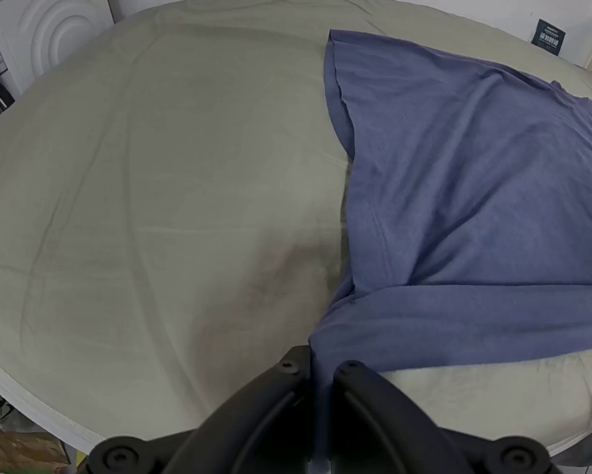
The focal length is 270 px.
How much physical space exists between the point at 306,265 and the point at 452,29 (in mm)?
717

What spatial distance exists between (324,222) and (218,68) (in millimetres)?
269

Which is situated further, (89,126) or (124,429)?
(89,126)

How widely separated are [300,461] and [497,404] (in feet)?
0.379

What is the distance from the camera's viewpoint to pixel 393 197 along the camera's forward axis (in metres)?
0.190

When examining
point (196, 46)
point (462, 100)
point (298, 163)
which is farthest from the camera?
point (196, 46)

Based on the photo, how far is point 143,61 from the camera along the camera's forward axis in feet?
1.133

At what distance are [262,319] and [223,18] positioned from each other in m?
0.611

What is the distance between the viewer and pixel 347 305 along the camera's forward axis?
0.484ft

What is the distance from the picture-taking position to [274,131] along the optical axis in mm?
225

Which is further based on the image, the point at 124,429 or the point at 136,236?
the point at 136,236

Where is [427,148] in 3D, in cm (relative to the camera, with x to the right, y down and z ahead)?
(11.6, -7.9, 21.6)

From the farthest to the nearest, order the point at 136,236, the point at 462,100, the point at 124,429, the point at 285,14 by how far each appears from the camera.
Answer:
the point at 285,14
the point at 462,100
the point at 136,236
the point at 124,429

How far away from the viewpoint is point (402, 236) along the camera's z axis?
0.171 meters

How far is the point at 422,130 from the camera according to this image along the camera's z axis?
22.9cm

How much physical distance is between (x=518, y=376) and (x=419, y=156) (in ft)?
0.608

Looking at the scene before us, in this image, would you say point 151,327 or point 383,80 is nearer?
point 151,327

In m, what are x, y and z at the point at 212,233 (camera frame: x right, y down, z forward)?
(-0.054, -0.002, 0.173)

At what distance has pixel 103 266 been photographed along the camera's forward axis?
162 mm

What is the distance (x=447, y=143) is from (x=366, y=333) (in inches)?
7.40

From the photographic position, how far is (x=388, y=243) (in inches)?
6.64

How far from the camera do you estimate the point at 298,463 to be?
8.3cm

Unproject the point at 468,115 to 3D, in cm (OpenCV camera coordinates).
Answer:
(18.3, -13.1, 23.5)
